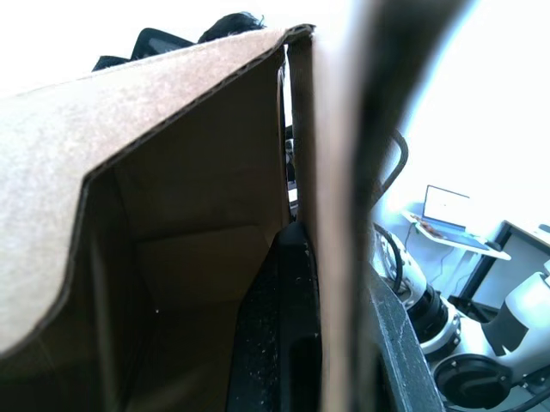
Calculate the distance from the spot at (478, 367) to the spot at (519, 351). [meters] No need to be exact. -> Around 0.04 meters, point to point.
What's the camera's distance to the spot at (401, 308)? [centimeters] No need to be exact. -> Close to 7 centimeters.
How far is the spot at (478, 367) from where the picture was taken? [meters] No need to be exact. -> The depth is 0.29 meters.
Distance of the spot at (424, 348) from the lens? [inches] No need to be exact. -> It's about 12 inches away.
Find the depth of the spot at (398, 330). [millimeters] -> It's about 64 millimeters away.
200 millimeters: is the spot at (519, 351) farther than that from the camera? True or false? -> true
